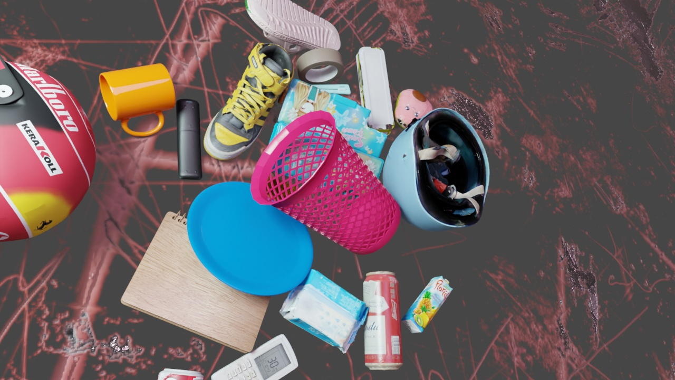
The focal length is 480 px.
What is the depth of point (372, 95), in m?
1.050
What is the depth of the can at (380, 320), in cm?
87.8
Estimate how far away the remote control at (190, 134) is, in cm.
84.6
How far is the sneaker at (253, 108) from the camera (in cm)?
87.1
